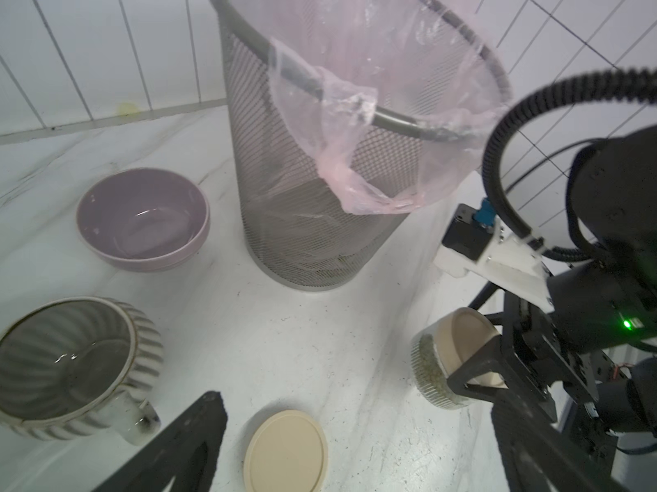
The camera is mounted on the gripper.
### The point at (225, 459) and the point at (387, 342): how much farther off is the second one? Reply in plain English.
Roughly 3.8 inches.

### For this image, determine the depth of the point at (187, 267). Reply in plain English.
Its depth is about 13.7 inches.

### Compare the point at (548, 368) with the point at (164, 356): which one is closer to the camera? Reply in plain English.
The point at (548, 368), by the look of it.

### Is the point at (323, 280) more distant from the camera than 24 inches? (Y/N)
N.

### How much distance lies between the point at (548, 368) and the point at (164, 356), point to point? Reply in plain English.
They're about 13.4 inches apart.

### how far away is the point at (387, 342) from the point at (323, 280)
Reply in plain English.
It's about 4.7 inches.

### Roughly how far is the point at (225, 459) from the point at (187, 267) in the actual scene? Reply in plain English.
~7.7 inches

